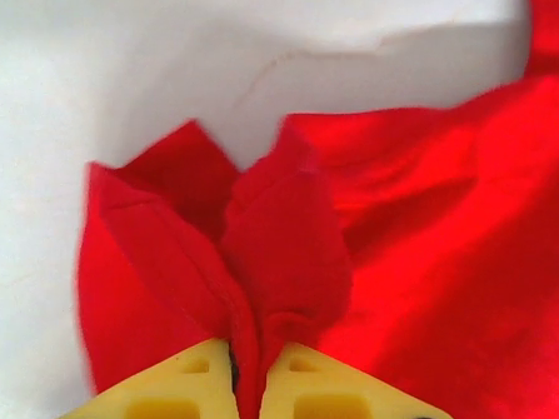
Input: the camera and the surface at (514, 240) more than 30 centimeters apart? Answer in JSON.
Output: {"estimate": false}
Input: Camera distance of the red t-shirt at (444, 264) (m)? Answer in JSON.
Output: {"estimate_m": 0.188}
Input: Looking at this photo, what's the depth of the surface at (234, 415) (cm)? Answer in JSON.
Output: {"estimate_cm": 6.6}
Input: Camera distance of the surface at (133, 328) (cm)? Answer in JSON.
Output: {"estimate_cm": 19.1}
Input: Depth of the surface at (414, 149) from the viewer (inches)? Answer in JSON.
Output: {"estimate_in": 7.0}
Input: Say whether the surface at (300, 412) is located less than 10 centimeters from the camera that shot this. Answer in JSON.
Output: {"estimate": true}
